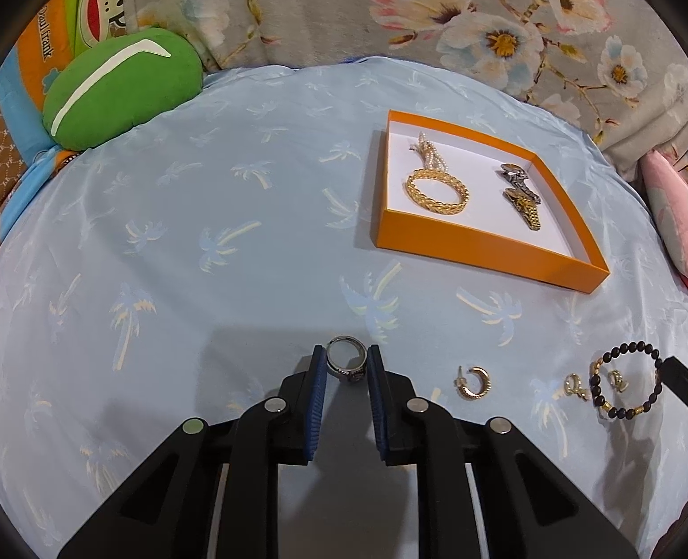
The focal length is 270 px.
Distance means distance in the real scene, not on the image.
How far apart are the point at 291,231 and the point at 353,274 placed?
2.13 inches

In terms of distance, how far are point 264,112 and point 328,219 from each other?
0.243 m

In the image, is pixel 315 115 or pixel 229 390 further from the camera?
pixel 315 115

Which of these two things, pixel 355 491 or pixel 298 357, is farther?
pixel 298 357

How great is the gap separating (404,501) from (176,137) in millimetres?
422

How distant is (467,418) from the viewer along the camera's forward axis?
115mm

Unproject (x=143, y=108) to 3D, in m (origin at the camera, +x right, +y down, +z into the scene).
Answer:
(-0.356, -0.305, 0.313)

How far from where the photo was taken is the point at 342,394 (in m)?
0.121

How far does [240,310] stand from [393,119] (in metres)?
0.275

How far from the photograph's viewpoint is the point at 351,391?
12.2 cm

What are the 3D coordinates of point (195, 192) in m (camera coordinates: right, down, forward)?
(-0.129, -0.075, 0.203)

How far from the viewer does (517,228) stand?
210mm

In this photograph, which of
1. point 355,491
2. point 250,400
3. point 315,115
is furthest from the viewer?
point 315,115

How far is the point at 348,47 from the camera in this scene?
393mm

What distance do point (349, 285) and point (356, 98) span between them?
0.349 metres

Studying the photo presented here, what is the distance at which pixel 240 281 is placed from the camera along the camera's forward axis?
6.06 inches

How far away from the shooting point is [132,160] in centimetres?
24.4

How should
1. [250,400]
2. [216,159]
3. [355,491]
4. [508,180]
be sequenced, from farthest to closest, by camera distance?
[508,180]
[216,159]
[250,400]
[355,491]

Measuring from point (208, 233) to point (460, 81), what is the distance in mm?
509

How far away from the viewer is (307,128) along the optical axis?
287 mm

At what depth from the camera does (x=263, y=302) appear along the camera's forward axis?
147 millimetres

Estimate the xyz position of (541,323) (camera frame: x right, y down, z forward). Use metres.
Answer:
(0.137, 0.030, 0.152)

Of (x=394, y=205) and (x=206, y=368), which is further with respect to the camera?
(x=394, y=205)
